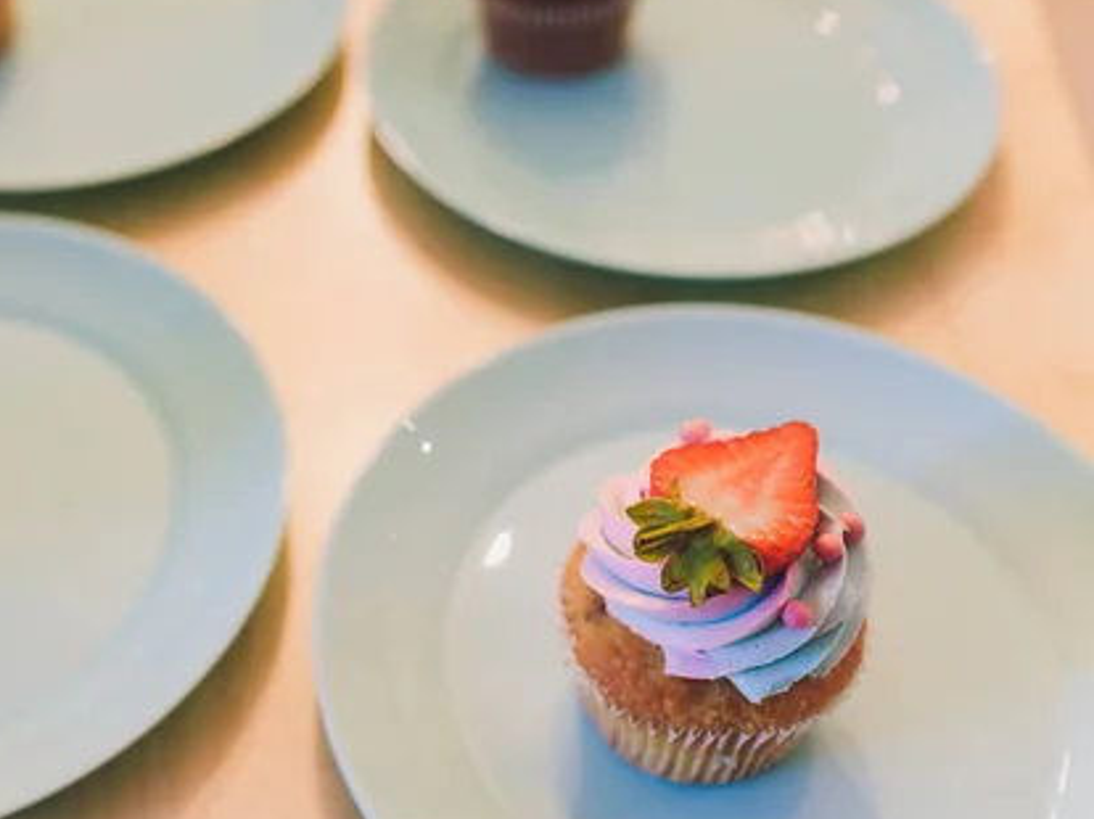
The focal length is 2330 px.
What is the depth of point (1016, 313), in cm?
65.3
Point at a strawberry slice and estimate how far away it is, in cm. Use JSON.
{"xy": [751, 487], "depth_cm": 51.6}
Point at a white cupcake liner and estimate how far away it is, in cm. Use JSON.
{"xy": [688, 743], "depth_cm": 53.3}
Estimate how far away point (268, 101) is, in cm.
73.1
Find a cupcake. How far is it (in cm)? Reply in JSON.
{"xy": [717, 603], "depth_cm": 51.5}
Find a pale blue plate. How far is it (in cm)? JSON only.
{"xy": [701, 112], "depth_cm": 72.8}
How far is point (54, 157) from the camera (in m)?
0.727
